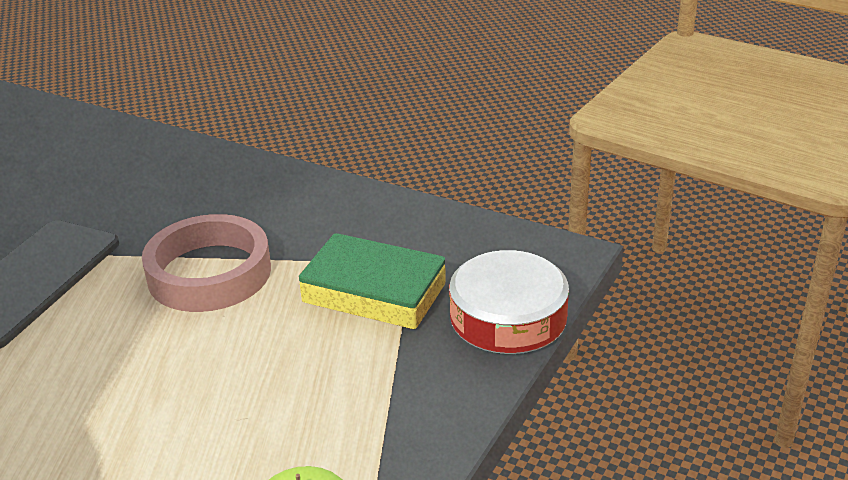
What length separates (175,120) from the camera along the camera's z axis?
2.581 meters

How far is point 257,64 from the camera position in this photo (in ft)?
9.288

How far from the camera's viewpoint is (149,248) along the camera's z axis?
0.806 m

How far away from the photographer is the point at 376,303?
751 millimetres

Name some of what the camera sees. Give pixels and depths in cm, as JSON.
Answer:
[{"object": "can", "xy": [508, 302], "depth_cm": 72.2}, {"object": "sponge", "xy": [373, 280], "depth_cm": 76.1}]

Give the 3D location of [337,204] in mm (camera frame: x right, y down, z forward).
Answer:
(-75, -31, 897)

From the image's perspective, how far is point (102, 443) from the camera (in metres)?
0.670

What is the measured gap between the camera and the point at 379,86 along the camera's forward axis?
270.0cm

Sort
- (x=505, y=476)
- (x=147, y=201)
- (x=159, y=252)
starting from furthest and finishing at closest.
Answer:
(x=505, y=476) > (x=147, y=201) > (x=159, y=252)

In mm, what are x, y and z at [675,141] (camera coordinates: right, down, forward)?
(364, -142, 1505)

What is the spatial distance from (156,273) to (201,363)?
90mm

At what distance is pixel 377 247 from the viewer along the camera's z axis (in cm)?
79.5

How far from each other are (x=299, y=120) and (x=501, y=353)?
1906 mm

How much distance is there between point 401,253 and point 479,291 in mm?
82

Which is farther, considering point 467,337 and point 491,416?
point 467,337

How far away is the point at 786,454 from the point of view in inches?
63.64

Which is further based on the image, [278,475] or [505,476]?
[505,476]

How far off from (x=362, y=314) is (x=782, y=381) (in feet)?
3.922
